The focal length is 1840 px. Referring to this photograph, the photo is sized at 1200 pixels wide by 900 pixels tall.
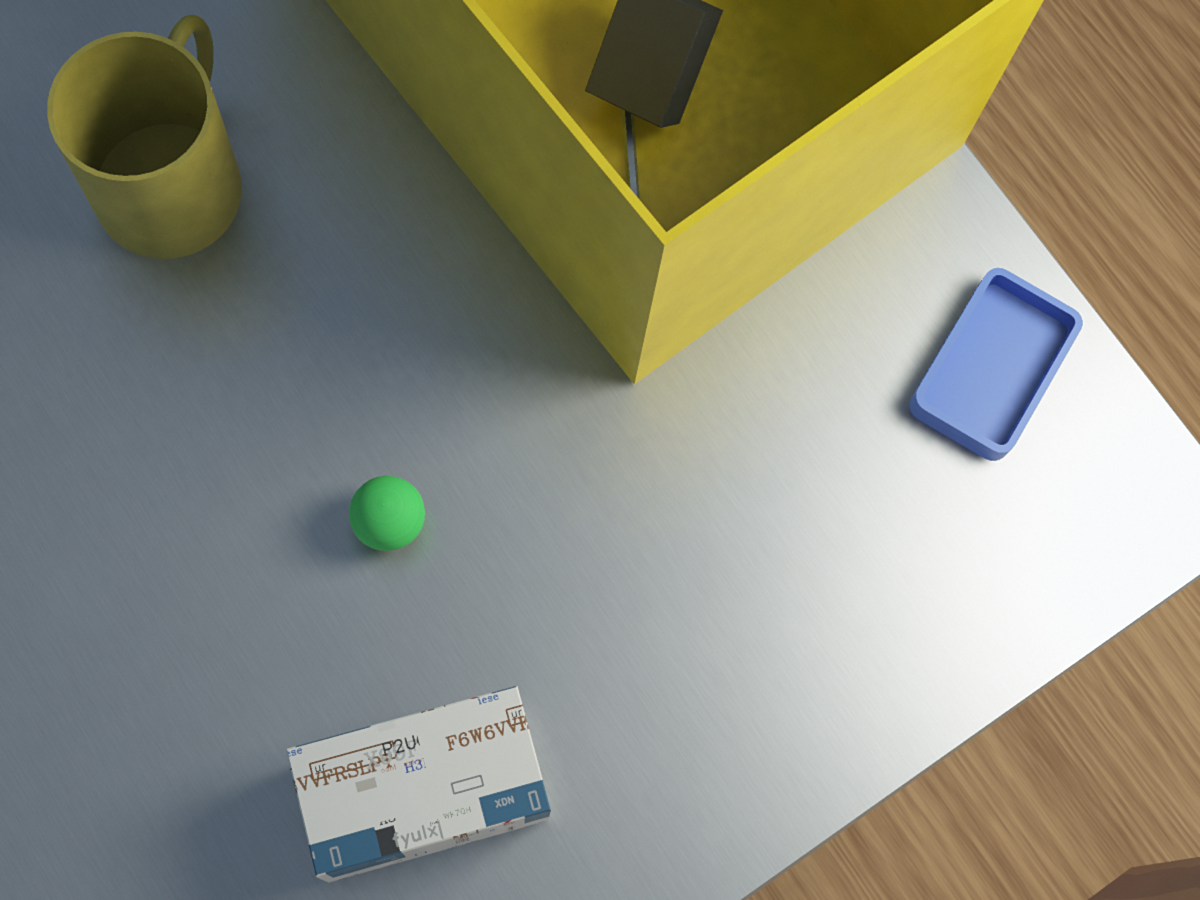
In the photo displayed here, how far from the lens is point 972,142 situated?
1871 mm

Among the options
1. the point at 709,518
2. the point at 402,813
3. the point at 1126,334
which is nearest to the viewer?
the point at 402,813

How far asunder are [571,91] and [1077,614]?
44.0 cm

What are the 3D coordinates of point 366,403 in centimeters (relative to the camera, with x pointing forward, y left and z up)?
(108.1, 13.8, 2.7)

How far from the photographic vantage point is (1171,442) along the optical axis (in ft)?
3.604

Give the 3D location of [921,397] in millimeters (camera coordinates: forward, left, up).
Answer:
(1078, -189, 31)

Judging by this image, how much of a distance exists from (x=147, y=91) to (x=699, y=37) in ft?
1.067

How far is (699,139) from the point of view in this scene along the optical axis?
113.4cm

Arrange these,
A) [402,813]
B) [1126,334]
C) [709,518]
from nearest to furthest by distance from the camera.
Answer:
[402,813], [709,518], [1126,334]

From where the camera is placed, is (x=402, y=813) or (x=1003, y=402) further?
(x=1003, y=402)

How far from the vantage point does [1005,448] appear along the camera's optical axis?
3.518 ft

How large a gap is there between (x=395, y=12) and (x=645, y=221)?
242mm

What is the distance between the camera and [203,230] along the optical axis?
1.081 meters

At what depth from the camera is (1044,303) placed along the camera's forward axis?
110.3cm

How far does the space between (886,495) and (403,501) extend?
284mm

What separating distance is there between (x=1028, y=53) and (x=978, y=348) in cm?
89.6

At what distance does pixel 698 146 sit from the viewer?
113.3 cm

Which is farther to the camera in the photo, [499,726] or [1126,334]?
[1126,334]

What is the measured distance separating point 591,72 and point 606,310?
0.528 ft

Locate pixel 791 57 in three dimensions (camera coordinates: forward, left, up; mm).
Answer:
(1152, -120, 246)

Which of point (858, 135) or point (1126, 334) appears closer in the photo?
point (858, 135)

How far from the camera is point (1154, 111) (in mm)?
1891

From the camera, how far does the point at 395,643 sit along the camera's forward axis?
1.044 m
